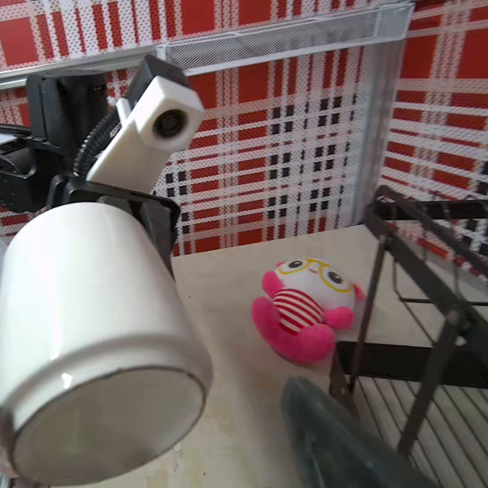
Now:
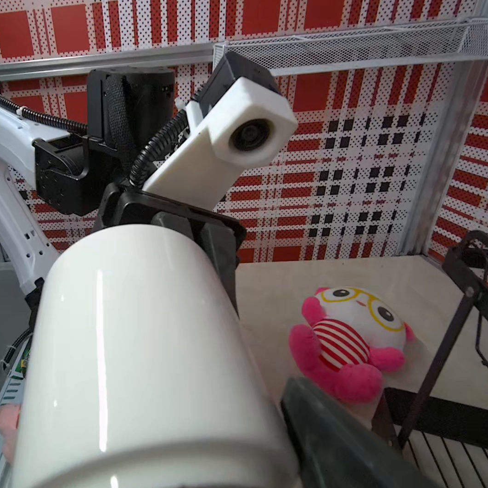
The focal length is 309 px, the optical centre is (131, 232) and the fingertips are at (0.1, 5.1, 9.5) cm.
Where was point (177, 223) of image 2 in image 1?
[116, 202]
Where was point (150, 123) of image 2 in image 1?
[88, 120]
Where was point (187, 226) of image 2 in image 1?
[126, 205]
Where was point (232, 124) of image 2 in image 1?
[152, 115]
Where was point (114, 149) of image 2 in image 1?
[57, 146]
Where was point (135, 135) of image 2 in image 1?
[75, 131]
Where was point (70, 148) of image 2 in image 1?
[16, 150]
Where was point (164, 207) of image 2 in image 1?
[106, 191]
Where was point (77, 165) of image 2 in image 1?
[24, 165]
